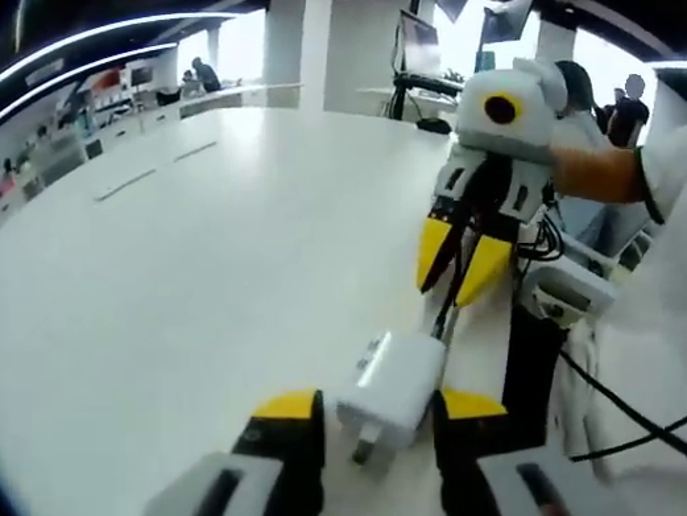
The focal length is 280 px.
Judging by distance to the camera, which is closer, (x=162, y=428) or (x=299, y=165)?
(x=162, y=428)

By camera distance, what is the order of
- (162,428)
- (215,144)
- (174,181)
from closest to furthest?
(162,428) → (174,181) → (215,144)

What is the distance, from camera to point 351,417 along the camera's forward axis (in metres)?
0.095

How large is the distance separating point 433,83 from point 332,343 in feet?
2.904

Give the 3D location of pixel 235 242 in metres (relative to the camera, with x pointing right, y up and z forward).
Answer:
(-0.099, 0.015, 0.241)

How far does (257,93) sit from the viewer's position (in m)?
2.693

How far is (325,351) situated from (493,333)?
113mm

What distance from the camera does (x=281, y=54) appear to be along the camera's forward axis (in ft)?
11.486

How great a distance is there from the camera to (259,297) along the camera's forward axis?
0.621 ft

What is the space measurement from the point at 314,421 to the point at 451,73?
397.1cm

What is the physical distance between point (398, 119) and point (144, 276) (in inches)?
40.05

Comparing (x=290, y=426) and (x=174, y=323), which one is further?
(x=174, y=323)

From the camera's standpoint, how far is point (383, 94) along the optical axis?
1.953 meters

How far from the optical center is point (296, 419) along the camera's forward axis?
0.289 feet

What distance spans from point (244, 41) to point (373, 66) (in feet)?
8.667

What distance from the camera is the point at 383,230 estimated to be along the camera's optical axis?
260 mm

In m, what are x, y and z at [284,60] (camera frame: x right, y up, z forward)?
(-1.037, 3.124, 3.536)

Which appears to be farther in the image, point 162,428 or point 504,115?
point 504,115

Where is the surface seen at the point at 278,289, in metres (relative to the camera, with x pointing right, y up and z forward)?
(-0.047, -0.022, 0.196)

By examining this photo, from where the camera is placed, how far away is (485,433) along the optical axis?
0.068 metres

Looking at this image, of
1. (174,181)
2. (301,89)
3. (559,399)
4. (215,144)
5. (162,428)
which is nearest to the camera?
(162,428)

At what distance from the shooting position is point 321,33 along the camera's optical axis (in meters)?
3.382

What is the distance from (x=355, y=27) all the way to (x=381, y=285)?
539.9 centimetres
